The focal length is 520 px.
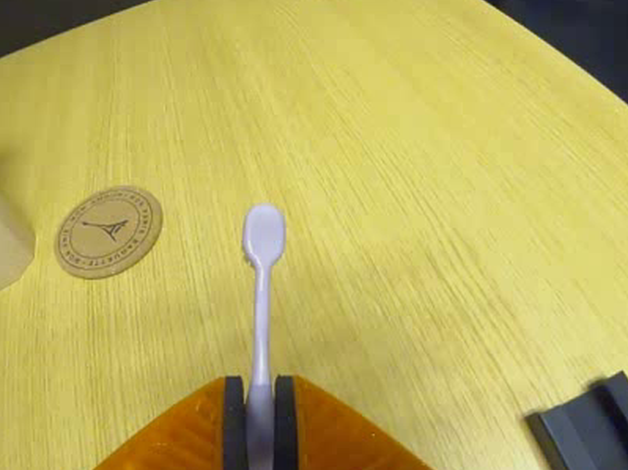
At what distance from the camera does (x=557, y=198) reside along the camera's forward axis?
12.22 inches

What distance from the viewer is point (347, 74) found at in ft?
1.434

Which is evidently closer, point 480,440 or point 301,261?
point 480,440

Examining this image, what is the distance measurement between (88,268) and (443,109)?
30.7 cm

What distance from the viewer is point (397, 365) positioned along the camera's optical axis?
264 mm

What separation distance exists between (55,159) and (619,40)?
0.716m

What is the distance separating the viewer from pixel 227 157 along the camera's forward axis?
0.394m

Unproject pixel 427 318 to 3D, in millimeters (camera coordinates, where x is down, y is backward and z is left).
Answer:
(54, -279, -65)

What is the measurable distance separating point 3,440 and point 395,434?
0.239 meters

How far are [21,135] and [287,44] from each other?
0.312m

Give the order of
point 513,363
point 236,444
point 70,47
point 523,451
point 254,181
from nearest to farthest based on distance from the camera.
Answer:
point 236,444, point 523,451, point 513,363, point 254,181, point 70,47

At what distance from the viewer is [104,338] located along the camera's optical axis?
0.988 feet

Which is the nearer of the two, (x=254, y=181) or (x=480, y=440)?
(x=480, y=440)

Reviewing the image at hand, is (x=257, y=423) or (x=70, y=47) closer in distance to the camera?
(x=257, y=423)

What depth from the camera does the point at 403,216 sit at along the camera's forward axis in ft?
1.075

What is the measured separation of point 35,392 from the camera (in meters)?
0.279

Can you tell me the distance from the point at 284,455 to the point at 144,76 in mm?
500

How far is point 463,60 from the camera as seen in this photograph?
1.389ft

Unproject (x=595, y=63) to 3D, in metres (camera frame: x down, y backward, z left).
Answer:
(-0.253, -0.599, -0.413)

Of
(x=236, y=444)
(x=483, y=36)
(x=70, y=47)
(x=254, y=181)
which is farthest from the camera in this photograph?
(x=70, y=47)

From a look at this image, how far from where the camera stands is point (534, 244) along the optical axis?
294mm

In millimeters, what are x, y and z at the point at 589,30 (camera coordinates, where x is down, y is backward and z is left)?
(-298, -573, -398)
